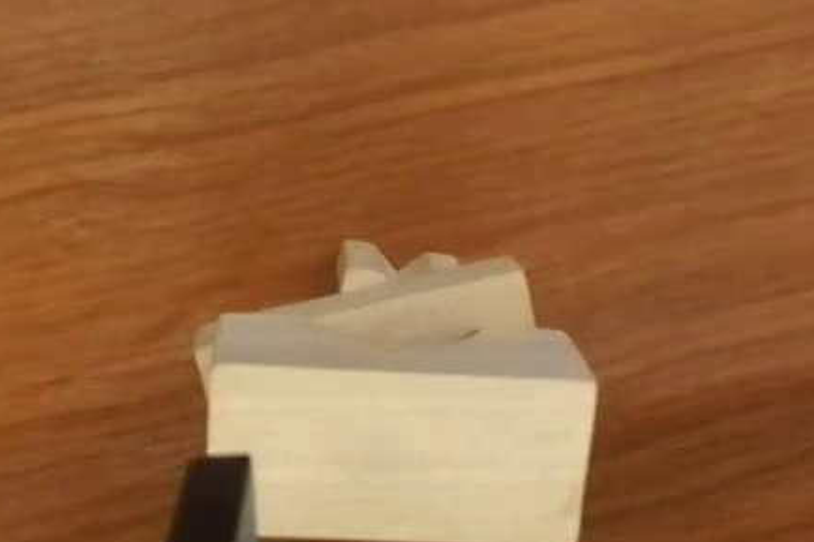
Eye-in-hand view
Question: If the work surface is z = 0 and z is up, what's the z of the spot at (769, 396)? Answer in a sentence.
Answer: Relative to the work surface, the height of the spot at (769, 396) is 0.0 centimetres.

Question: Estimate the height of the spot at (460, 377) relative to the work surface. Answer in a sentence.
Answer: The spot at (460, 377) is 7.1 centimetres above the work surface.

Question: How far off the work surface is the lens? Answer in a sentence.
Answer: The lens's height over the work surface is 27.1 centimetres.

